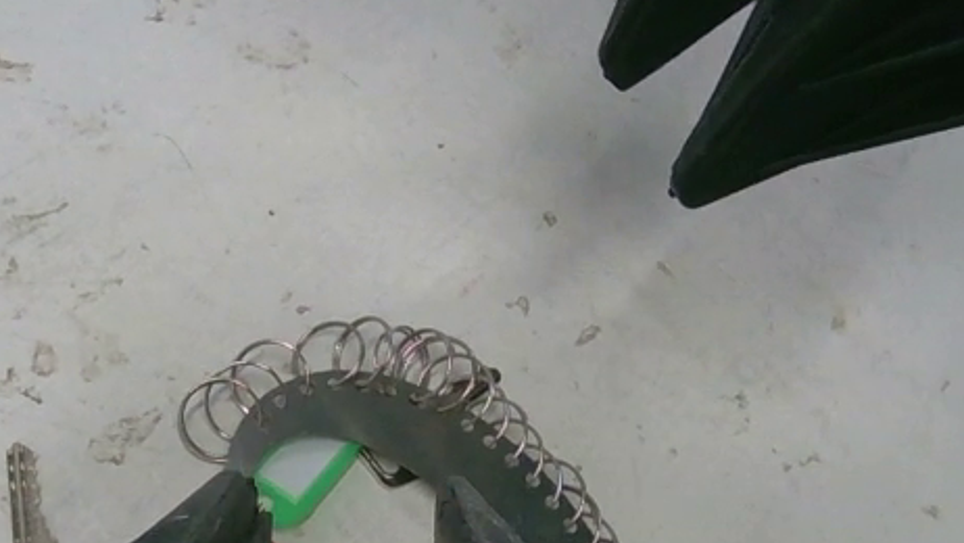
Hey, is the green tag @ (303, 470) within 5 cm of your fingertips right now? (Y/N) N
